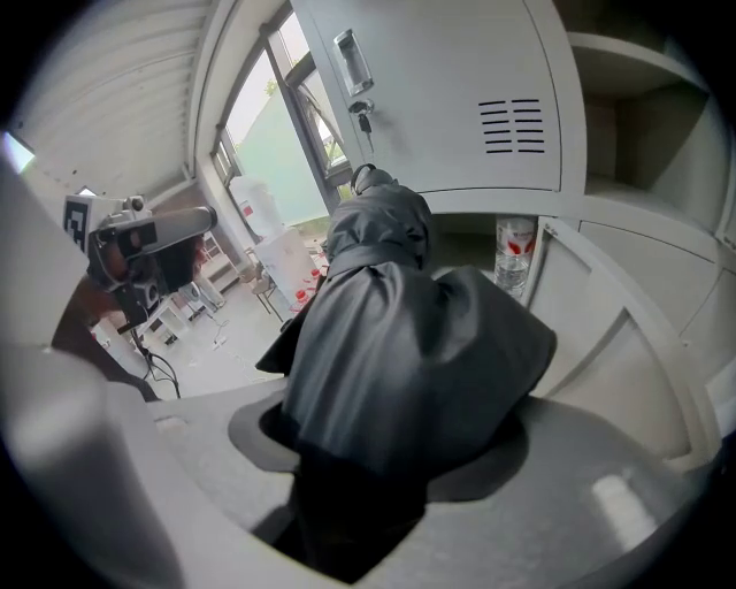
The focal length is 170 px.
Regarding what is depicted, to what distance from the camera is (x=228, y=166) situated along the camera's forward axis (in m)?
1.988

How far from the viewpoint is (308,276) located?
1.339 metres

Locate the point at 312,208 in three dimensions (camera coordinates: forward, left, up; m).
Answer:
(1.606, 0.590, 0.834)

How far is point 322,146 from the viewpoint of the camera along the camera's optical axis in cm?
106.5

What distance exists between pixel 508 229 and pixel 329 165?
4.466 ft

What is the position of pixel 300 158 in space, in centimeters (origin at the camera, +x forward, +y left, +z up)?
(123.2, 60.9, 116.0)

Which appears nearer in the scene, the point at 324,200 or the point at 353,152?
the point at 353,152

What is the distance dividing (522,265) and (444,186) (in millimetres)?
214

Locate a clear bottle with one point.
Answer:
[513, 251]

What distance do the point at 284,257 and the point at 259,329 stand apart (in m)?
1.200

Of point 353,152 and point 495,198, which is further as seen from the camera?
point 353,152

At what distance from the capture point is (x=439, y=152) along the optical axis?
17.7 cm

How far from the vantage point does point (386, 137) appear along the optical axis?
0.197 metres

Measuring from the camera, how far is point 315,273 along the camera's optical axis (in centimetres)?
130.4

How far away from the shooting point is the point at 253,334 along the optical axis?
72.46 inches

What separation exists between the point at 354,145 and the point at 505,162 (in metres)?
0.218

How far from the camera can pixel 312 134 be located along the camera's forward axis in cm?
99.0

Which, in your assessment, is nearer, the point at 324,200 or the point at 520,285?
the point at 520,285
